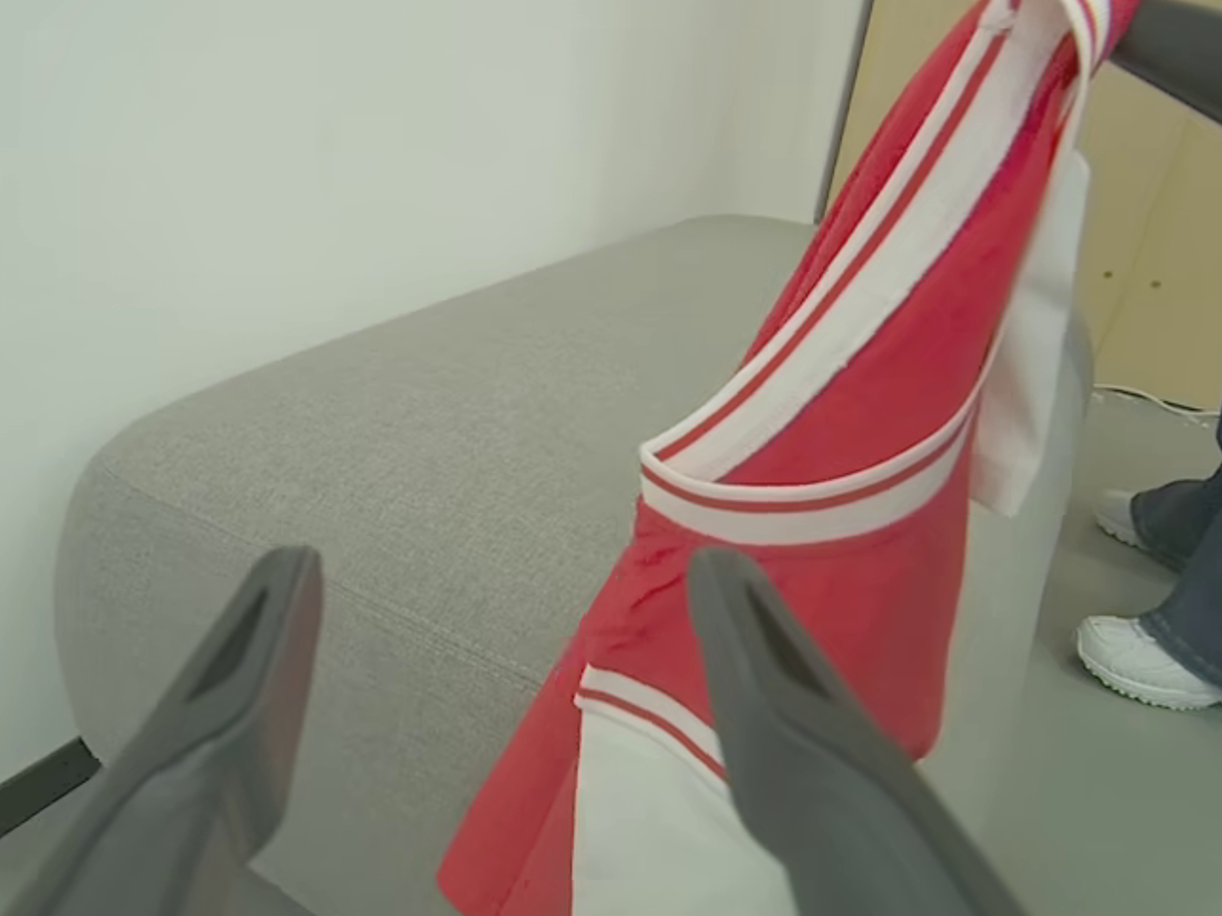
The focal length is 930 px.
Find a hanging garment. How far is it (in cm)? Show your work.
Position in the image: (831, 544)
Edge pixels: (640, 466), (957, 606)
Apparent size = √((957 - 640)² + (606 - 466)²) = 347 px
Physical size ≈ 9.6 cm
Depth = focal length × physical size / apparent size = 930 × 9.6 / 347 = 25.7 cm
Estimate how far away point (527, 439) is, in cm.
56.5
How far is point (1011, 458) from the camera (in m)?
0.263
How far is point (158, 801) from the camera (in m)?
0.073
